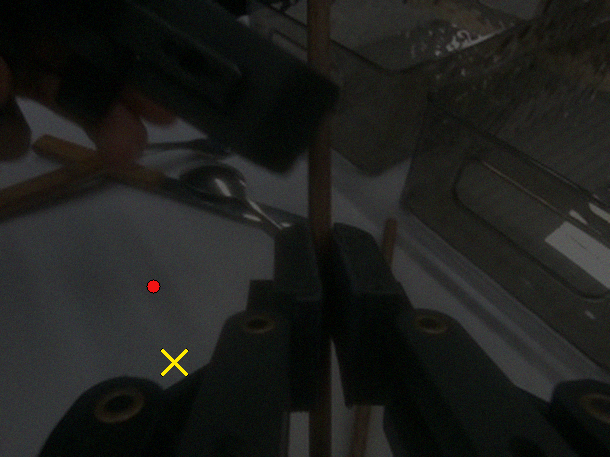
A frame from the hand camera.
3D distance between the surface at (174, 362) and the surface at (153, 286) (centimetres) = 4.6
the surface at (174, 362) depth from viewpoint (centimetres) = 19.1
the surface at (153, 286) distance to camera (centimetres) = 21.8
